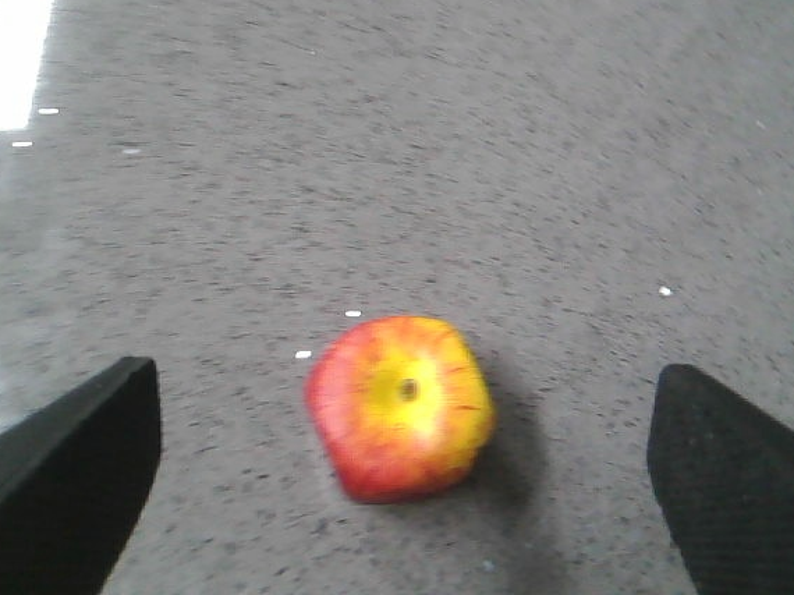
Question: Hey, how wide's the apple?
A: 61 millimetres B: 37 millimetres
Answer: A

